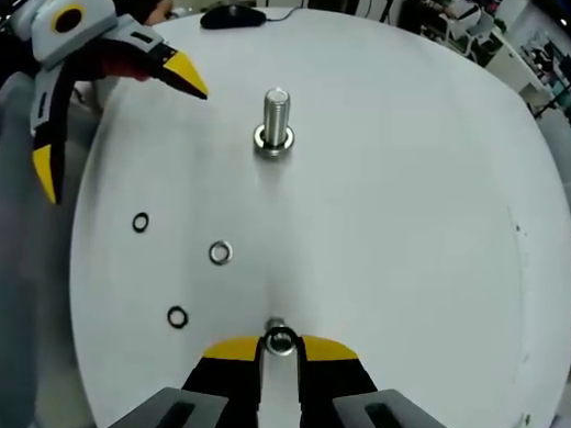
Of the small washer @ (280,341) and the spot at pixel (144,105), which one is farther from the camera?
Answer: the spot at pixel (144,105)
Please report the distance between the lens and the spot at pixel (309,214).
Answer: ~194 millimetres
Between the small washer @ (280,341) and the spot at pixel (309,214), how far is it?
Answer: ~107 millimetres
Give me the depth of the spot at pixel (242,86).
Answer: ~239 millimetres
